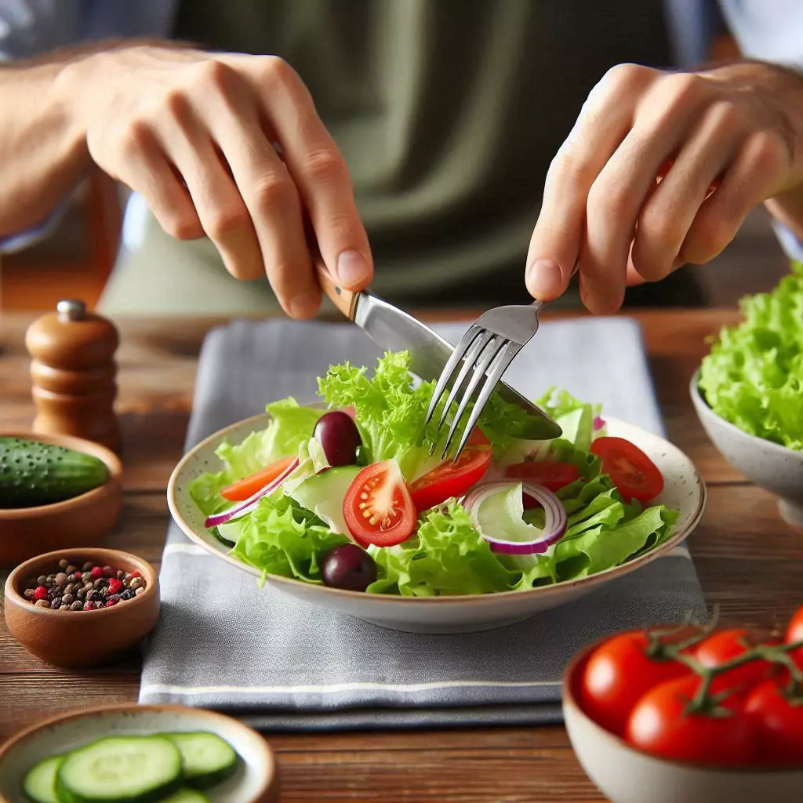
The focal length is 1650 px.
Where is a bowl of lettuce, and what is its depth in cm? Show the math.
Location: (433, 504)
Opposite edges: (168, 492), (702, 512)
Apparent span = sqrt((702 - 168)^2 + (512 - 492)^2) = 534 px
True span: about 25.2 cm
Depth = focal length * true span / apparent span = 1650 * 25.2 / 534 = 77.9 cm
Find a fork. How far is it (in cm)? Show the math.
Location: (486, 364)
Opposite edges: (441, 459), (575, 263)
Apparent span = sqrt((575 - 441)^2 + (459 - 263)^2) = 237 px
True span: about 11.4 cm
Depth = focal length * true span / apparent span = 1650 * 11.4 / 237 = 79.4 cm
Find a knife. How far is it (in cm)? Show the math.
Location: (422, 348)
Opposite edges: (315, 267), (559, 435)
Apparent span = sqrt((559 - 315)^2 + (435 - 267)^2) = 296 px
True span: about 14.9 cm
Depth = focal length * true span / apparent span = 1650 * 14.9 / 296 = 83.1 cm
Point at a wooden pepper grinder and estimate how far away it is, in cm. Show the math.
Location: (74, 373)
Opposite edges: (63, 301), (88, 439)
Apparent span = sqrt((88 - 63)^2 + (439 - 301)^2) = 140 px
True span: about 8.1 cm
Depth = focal length * true span / apparent span = 1650 * 8.1 / 140 = 95.5 cm
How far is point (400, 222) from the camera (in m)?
1.271
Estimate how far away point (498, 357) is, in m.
0.784
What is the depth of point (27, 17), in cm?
121.5
